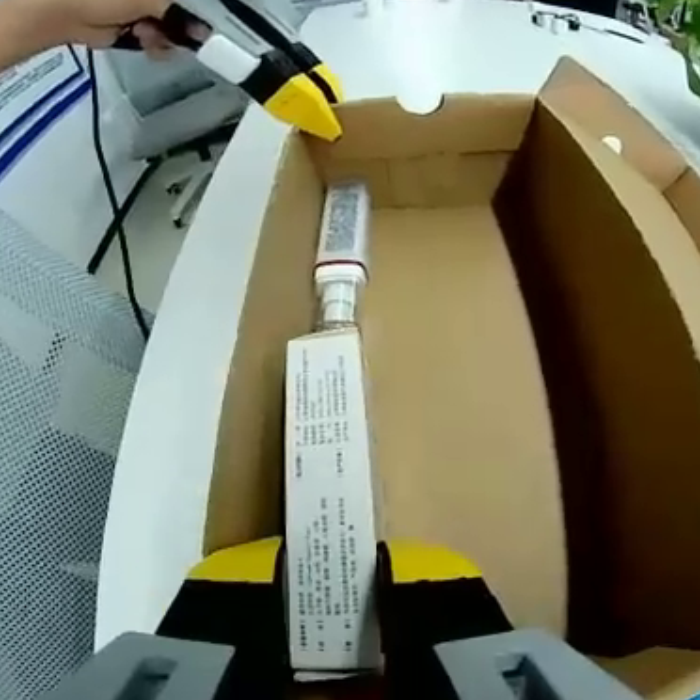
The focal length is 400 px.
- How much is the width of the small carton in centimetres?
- 2.7 cm
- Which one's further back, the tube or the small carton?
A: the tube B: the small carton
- A
